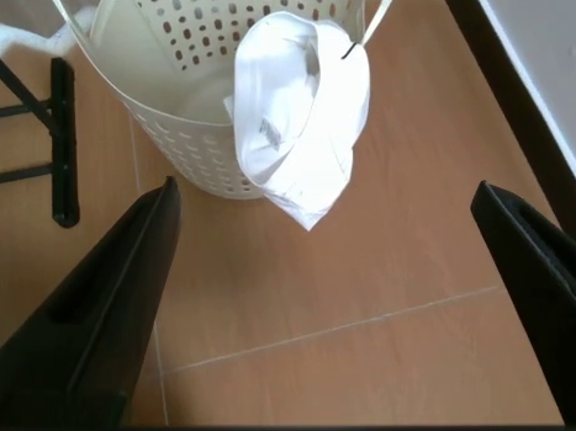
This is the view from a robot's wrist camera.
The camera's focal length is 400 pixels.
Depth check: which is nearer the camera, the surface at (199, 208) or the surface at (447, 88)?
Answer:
surface at (199, 208)
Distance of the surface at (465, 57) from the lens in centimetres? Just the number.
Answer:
97.4
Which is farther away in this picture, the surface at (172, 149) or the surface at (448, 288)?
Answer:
surface at (448, 288)
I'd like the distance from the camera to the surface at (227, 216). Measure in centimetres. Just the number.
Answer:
81.0
